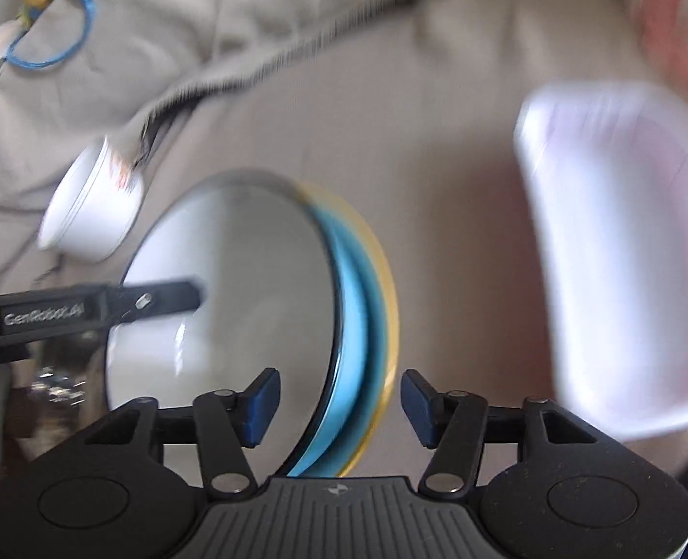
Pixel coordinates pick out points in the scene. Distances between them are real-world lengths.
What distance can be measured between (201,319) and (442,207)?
0.145 m

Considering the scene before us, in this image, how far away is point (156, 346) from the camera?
15.2 cm

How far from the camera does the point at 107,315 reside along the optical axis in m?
0.144

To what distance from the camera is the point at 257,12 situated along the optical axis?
360mm

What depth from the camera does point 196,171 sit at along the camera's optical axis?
1.069 feet

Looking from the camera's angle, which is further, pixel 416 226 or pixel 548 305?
pixel 416 226

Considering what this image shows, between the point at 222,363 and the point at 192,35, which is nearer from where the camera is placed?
the point at 222,363

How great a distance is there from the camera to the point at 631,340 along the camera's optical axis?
136 millimetres

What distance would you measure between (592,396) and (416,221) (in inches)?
5.36

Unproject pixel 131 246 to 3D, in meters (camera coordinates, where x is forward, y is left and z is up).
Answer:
(0.327, 0.216, 0.035)

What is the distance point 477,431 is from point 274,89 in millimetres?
360

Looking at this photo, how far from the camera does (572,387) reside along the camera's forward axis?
117 mm

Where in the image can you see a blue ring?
[51,30]

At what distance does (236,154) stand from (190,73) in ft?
0.732

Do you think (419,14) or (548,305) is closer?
(548,305)

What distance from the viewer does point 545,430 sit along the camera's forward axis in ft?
0.224

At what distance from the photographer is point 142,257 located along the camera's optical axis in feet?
0.495

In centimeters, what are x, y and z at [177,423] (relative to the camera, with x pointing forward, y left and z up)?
(7.7, 4.0, -3.5)
